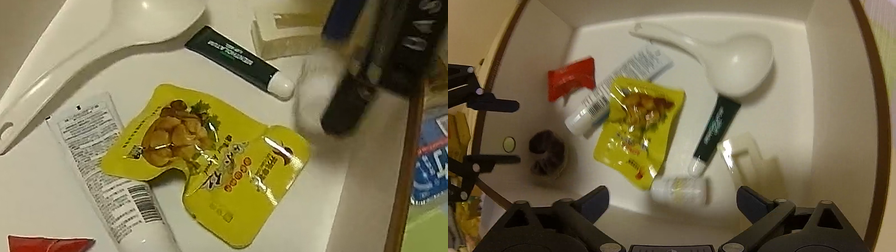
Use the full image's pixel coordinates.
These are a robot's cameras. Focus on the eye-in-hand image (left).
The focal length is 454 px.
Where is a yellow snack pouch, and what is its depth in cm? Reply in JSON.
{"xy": [206, 152], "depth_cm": 26.9}
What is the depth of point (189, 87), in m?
0.30
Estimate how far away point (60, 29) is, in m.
0.33
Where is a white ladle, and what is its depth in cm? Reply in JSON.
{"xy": [132, 13], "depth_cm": 31.1}
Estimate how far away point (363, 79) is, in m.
0.18
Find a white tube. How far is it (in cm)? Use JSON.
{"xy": [120, 195], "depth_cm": 25.3}
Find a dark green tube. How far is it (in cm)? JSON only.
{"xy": [239, 61], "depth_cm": 30.0}
